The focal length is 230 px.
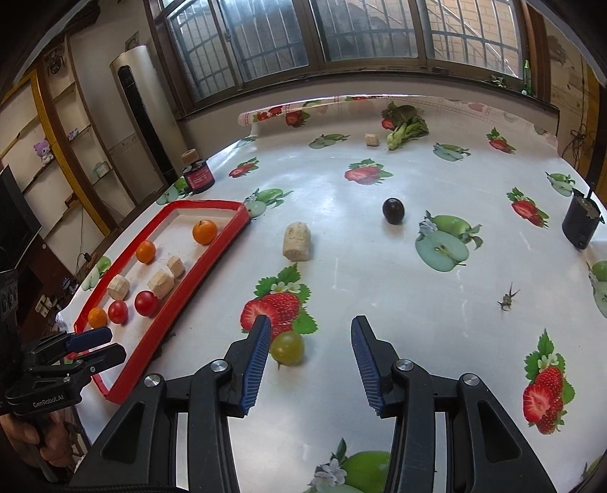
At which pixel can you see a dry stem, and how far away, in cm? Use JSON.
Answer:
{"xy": [507, 298], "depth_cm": 15.8}

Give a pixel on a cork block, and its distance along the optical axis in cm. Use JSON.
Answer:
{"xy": [297, 242], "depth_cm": 23.0}

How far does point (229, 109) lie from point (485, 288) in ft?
6.126

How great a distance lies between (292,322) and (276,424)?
0.089 m

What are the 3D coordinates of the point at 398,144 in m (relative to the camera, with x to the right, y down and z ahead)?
(0.176, -0.231, 0.397)

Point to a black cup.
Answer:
[581,222]

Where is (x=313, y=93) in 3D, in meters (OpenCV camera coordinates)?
(0.023, -0.990, 1.115)

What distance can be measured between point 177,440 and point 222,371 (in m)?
0.158

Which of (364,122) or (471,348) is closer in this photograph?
(471,348)

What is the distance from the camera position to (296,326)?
0.642 ft

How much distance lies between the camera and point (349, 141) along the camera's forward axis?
0.449m

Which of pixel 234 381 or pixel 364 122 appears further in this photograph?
pixel 364 122

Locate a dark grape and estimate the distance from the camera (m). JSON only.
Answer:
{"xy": [393, 211], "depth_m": 0.240}

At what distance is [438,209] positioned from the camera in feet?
0.836

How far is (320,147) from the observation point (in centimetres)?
45.3

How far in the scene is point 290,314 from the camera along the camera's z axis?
0.205m

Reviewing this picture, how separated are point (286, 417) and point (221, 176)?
47.6 centimetres

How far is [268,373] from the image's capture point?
17.1 centimetres

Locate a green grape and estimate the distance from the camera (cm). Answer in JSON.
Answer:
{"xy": [287, 348], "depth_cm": 16.2}

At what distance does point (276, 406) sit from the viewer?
15.1cm

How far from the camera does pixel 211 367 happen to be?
74mm

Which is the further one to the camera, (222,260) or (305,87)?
(305,87)

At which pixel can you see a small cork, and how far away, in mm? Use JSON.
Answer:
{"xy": [372, 139], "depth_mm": 400}
